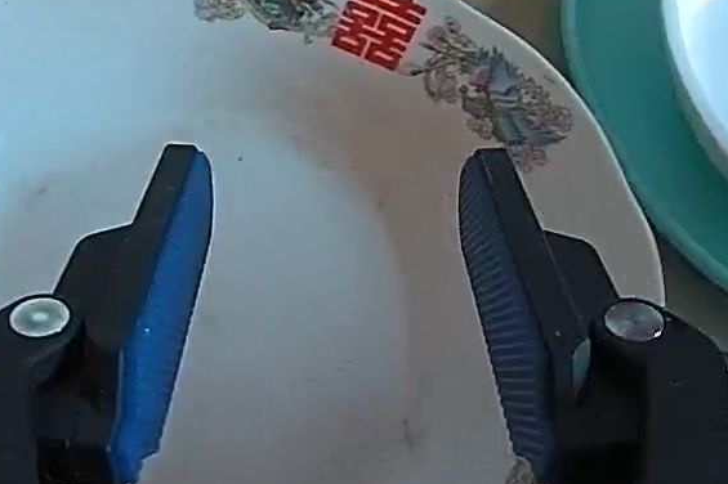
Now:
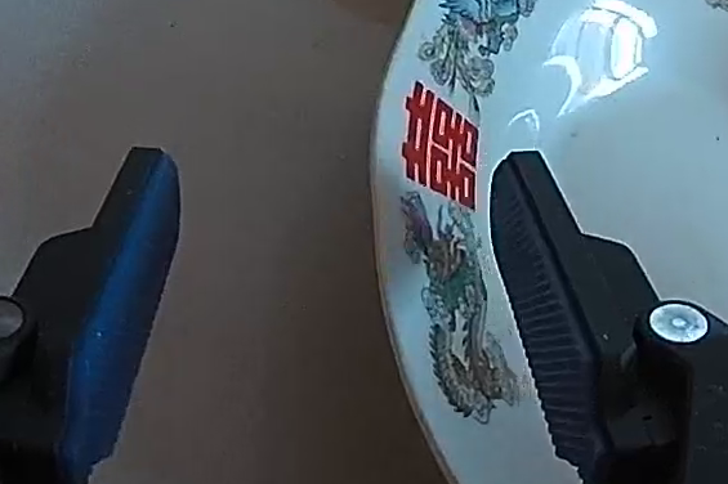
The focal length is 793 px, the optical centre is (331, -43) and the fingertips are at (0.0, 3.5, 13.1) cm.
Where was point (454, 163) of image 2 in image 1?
out of view
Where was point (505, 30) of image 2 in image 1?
out of view
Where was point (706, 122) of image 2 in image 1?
[226, 144]
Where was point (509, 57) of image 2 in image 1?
out of view
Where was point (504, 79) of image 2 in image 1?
out of view
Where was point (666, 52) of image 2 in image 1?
[163, 80]
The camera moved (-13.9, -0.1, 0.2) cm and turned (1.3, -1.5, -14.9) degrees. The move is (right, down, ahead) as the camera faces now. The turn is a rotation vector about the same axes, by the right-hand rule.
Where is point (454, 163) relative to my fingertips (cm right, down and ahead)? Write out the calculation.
Match in image 1: out of view, so can't triangulate
Depth by eye ≈ 14.1 cm
Right of the camera ≈ 2.3 cm
Down from the camera ≈ 3.8 cm
Offset = (right, down, depth) - fingertips = (2.3, 3.8, 14.1) - (0.0, 3.5, 13.1) = (2.3, 0.3, 1.0) cm
If I closed now, would that point be between the fingertips? maybe
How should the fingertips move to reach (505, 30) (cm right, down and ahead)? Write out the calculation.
Match in image 1: out of view, so can't triangulate
Depth by eye ≈ 17.0 cm
Right of the camera = (x - centre x) * depth / focal length = (505 - 331) * 17.0 / 793 = 3.7 cm
Down from the camera = (y - centre y) * depth / focal length = (30 - (-43)) * 17.0 / 793 = 1.6 cm
Offset = (right, down, depth) - fingertips = (3.7, 1.6, 17.0) - (0.0, 3.5, 13.1) = (3.7, -1.9, 3.9) cm
If I closed now, would that point be between the fingertips? no
